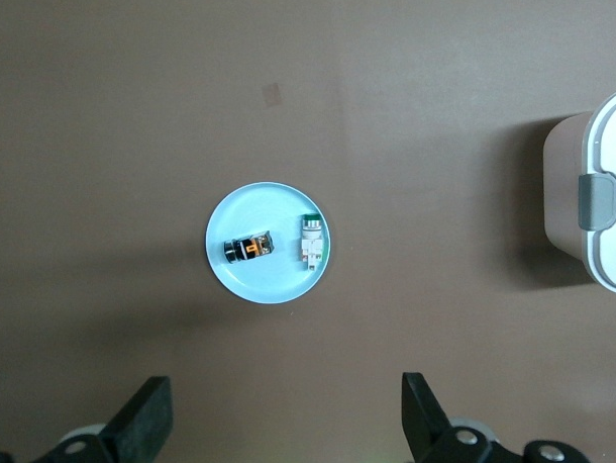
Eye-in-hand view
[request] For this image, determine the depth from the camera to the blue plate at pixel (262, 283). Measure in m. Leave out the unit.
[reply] 0.608
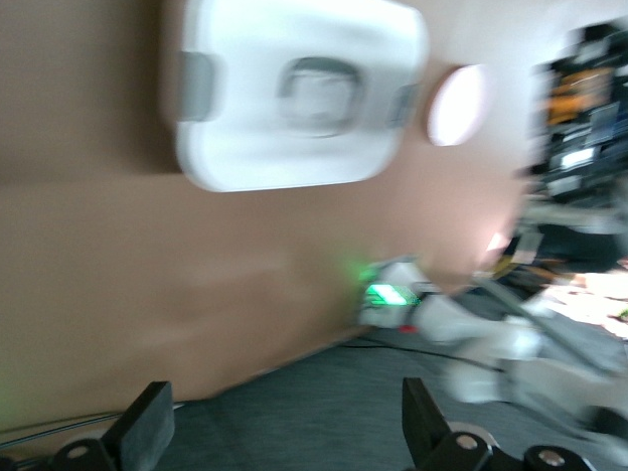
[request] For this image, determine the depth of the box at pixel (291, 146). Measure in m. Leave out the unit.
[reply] 0.501
